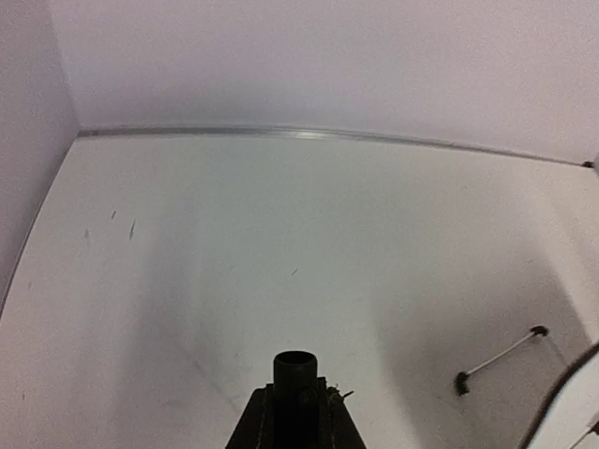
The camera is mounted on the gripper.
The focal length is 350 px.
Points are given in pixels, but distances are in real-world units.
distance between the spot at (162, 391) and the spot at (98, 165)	0.376m
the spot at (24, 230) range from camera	0.403m
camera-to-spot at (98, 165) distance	0.500m
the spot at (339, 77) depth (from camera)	0.519m
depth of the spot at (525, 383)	0.341m
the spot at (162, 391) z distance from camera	0.304m
